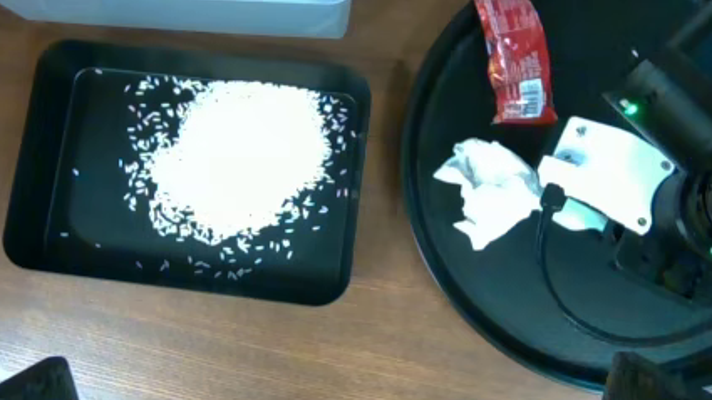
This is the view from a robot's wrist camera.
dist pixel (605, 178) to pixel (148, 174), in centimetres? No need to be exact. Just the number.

35

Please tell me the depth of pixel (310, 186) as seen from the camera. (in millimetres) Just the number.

451

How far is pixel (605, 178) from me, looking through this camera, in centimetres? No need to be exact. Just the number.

35

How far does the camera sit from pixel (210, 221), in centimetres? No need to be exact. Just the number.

45

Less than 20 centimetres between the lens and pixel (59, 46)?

no

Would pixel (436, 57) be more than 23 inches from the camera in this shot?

no

